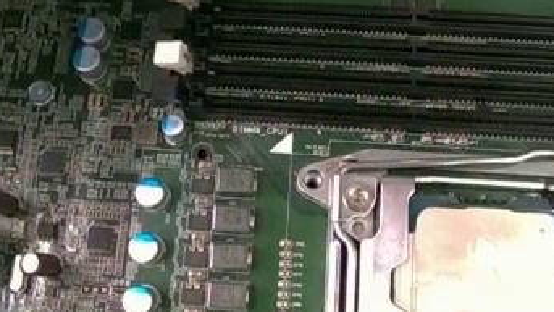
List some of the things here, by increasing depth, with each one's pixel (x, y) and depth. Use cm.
cylindrical capacitor: [42, 264]; 16.8 cm
cylindrical capacitor: [146, 248]; 16.9 cm
cylindrical capacitor: [151, 193]; 17.3 cm
cylindrical capacitor: [173, 126]; 17.8 cm
cylindrical capacitor: [88, 62]; 18.3 cm
cylindrical capacitor: [92, 31]; 18.6 cm
cylindrical capacitor: [41, 94]; 18.8 cm

